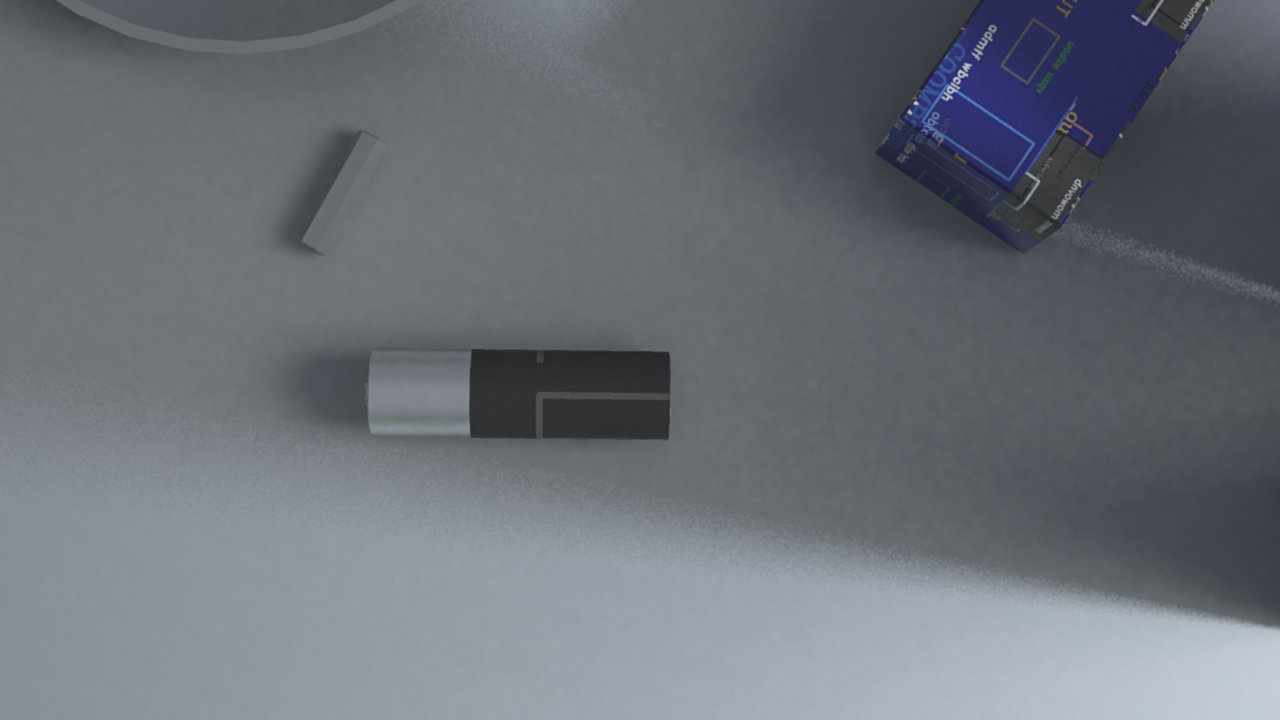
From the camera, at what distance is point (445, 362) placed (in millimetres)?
465

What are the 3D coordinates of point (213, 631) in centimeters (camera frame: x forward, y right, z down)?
(47.7, -10.1, 6.4)

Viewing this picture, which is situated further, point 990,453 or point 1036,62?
point 990,453

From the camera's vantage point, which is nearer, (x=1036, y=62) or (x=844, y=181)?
(x=1036, y=62)

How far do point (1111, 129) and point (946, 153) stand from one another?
0.123 feet

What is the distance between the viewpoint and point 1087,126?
45.3 centimetres

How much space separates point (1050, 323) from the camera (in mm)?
489

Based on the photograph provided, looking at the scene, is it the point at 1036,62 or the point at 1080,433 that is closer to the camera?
the point at 1036,62

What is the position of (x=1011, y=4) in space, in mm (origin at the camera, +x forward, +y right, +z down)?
(455, 84, -80)

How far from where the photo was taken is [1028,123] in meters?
0.45

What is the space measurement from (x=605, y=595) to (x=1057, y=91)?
0.517 feet

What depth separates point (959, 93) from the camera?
0.45 meters

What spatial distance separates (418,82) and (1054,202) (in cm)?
15.6

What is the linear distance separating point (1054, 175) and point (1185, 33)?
4.5 centimetres

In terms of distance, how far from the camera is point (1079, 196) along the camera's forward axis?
1.481 feet

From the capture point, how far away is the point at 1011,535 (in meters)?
0.48

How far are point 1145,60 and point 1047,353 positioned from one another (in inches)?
2.98

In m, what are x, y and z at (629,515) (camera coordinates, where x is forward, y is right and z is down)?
(0.482, -0.003, 0.037)

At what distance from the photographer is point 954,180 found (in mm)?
469

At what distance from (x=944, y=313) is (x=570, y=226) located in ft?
0.31

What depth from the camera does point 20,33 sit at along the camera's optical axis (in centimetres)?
49.0
